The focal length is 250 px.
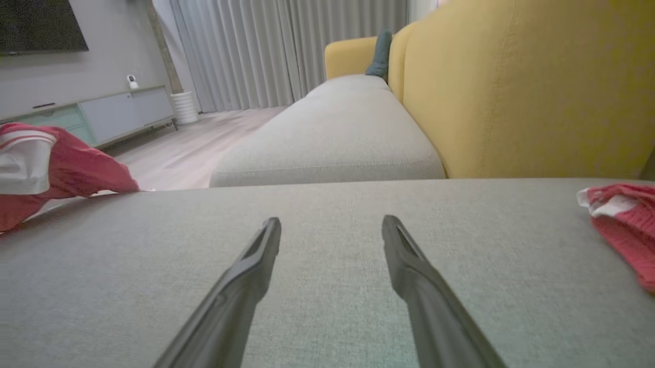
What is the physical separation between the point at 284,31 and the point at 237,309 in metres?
3.985

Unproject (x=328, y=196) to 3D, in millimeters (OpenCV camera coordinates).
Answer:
(1, -12, 338)

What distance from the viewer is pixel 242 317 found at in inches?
2.77

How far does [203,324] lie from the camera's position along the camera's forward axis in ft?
0.202

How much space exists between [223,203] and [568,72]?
0.534 m

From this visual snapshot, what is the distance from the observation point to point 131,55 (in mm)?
2722

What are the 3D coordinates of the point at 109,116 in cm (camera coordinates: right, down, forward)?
(-189.3, -76.4, 212.3)

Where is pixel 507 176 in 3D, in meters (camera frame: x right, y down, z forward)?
(0.324, -0.052, 0.449)

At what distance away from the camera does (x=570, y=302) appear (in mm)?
161

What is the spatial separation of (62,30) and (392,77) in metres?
2.745

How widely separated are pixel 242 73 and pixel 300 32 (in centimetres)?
100.5

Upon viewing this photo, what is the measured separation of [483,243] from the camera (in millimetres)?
218

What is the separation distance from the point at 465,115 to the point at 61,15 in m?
3.214

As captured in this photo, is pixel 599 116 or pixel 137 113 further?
pixel 137 113

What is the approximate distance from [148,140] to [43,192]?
9.099 feet

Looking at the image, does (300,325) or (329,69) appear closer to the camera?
(300,325)

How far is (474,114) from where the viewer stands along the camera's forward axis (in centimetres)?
44.8

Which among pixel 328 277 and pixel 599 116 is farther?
pixel 599 116

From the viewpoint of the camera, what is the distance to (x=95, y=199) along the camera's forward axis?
42.9 centimetres

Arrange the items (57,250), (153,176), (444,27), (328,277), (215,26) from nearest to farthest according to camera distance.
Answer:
(328,277) → (57,250) → (444,27) → (153,176) → (215,26)

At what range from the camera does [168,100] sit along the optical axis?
2816mm

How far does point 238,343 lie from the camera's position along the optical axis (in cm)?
6.6

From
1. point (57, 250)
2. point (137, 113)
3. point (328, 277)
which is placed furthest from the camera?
point (137, 113)
